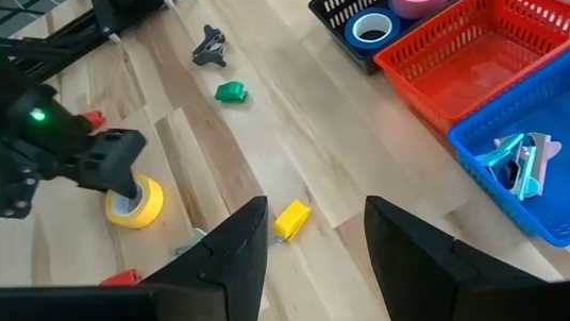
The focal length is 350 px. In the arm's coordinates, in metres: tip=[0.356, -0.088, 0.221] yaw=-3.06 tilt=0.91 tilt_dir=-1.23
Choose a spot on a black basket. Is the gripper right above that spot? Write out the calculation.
Black basket: pixel (340, 1)
Spot straight below the gripper: (385, 293)
Gap right in the image ≈ -0.005 m
Gap up in the image ≈ 0.320 m
Image right, in the arm's axes = (cos(yaw), sin(yaw)) = (cos(-3.06), sin(-3.06)) = (-0.997, -0.082)
Image up, in the arm's axes = (-sin(yaw), cos(yaw)) = (0.082, -0.997)
Move = gap right · image right + gap up · image up = -0.005 · (-0.997, -0.082) + 0.320 · (0.082, -0.997) = (0.031, -0.319) m
Target = tip + move = (0.356, -0.088) + (0.031, -0.319) = (0.387, -0.407) m
Length of the move = √(0.031² + (-0.319)²) = 0.321 m
Lined up (within 0.02 m)? 0.321 ≥ 0.02, so no
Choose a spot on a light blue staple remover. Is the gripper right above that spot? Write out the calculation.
Light blue staple remover: pixel (517, 160)
Spot straight below the gripper: (385, 293)
Gap right in the image ≈ 0.123 m
Gap up in the image ≈ 0.094 m
Image right, in the arm's axes = (cos(yaw), sin(yaw)) = (cos(-3.06), sin(-3.06)) = (-0.997, -0.082)
Image up, in the arm's axes = (-sin(yaw), cos(yaw)) = (0.082, -0.997)
Move = gap right · image right + gap up · image up = 0.123 · (-0.997, -0.082) + 0.094 · (0.082, -0.997) = (-0.115, -0.104) m
Target = tip + move = (0.356, -0.088) + (-0.115, -0.104) = (0.241, -0.192) m
Length of the move = √((-0.115)² + (-0.104)²) = 0.155 m
Lined up (within 0.02 m)? 0.155 ≥ 0.02, so no
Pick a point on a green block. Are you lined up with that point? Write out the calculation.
Green block: pixel (229, 92)
Spot straight below the gripper: (385, 293)
Gap right in the image ≈ -0.155 m
Gap up in the image ≈ 0.232 m
Image right, in the arm's axes = (cos(yaw), sin(yaw)) = (cos(-3.06), sin(-3.06)) = (-0.997, -0.082)
Image up, in the arm's axes = (-sin(yaw), cos(yaw)) = (0.082, -0.997)
Move = gap right · image right + gap up · image up = -0.155 · (-0.997, -0.082) + 0.232 · (0.082, -0.997) = (0.174, -0.219) m
Target = tip + move = (0.356, -0.088) + (0.174, -0.219) = (0.530, -0.307) m
Length of the move = √(0.174² + (-0.219)²) = 0.280 m
Lined up (within 0.02 m)? 0.280 ≥ 0.02, so no
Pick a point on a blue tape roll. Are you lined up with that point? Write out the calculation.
Blue tape roll: pixel (373, 29)
Spot straight below the gripper: (385, 293)
Gap right in the image ≈ 0.027 m (as if seen from straight overhead; perspective puts the point's pixel left of the landing spot)
Gap up in the image ≈ 0.293 m
Image right, in the arm's axes = (cos(yaw), sin(yaw)) = (cos(-3.06), sin(-3.06)) = (-0.997, -0.082)
Image up, in the arm's axes = (-sin(yaw), cos(yaw)) = (0.082, -0.997)
Move = gap right · image right + gap up · image up = 0.027 · (-0.997, -0.082) + 0.293 · (0.082, -0.997) = (-0.003, -0.294) m
Target = tip + move = (0.356, -0.088) + (-0.003, -0.294) = (0.353, -0.382) m
Length of the move = √((-0.003)² + (-0.294)²) = 0.294 m
Lined up (within 0.02 m)? 0.294 ≥ 0.02, so no
